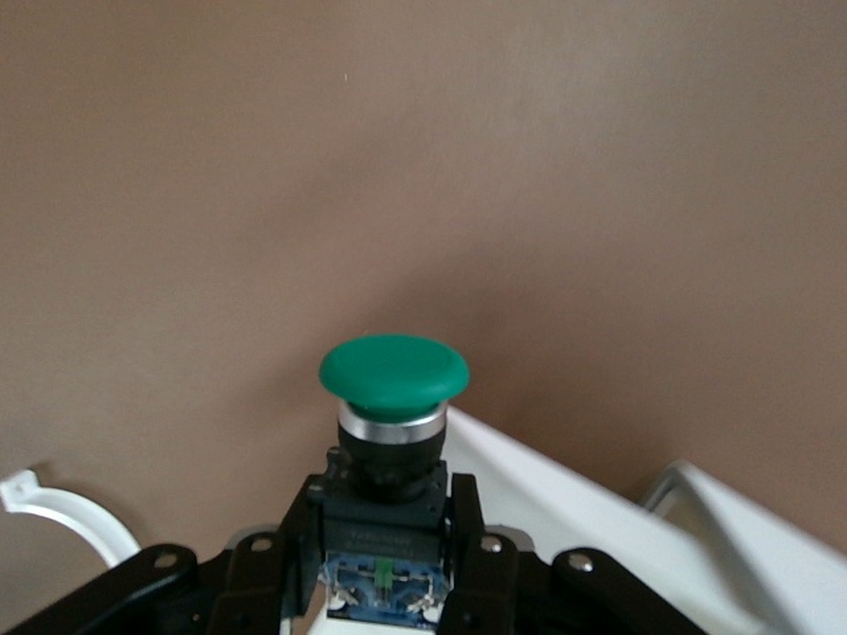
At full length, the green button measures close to 37 mm.
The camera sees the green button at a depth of 125 mm.
